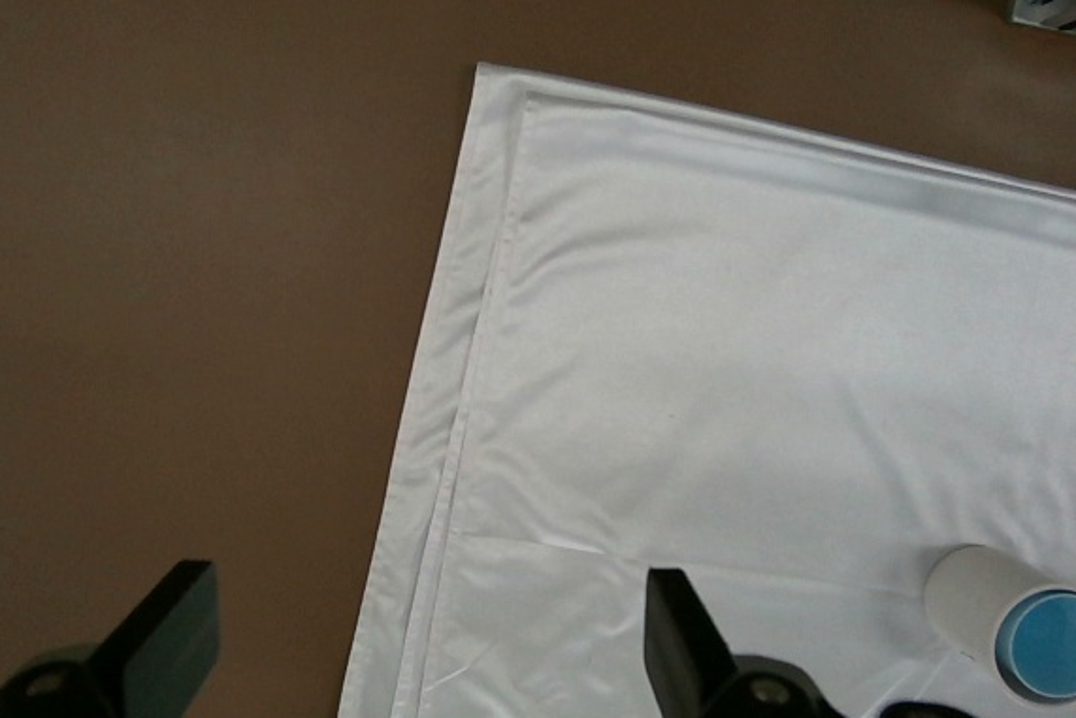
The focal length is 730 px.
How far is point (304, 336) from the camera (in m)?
0.580
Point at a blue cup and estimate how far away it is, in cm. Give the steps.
Location: (1035, 637)
Edge pixels: (1035, 594), (1035, 701)
Size in the image = 701 - 594 = 107 px
True size ≈ 7.8 cm
Distance = focal length × true size / size in the image = 730 × 7.8 / 107 = 53.2 cm
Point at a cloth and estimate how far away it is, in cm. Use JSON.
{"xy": [756, 355], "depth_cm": 58.4}
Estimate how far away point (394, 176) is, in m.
0.573
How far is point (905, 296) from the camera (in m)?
0.582
